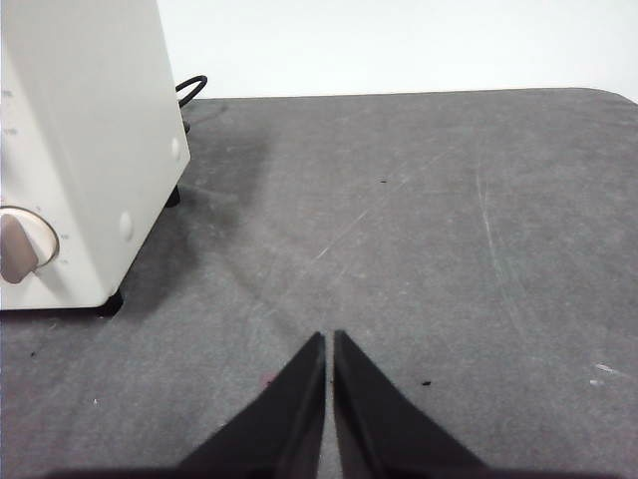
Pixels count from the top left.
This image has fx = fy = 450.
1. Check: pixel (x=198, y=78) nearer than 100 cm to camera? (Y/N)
Y
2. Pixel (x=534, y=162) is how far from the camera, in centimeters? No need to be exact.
approximately 48 cm
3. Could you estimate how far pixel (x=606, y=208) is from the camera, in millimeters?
approximately 396 mm
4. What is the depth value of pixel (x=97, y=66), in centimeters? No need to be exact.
approximately 25 cm
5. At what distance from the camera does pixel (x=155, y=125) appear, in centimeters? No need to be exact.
approximately 34 cm
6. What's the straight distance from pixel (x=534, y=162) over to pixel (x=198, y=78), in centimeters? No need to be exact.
approximately 42 cm
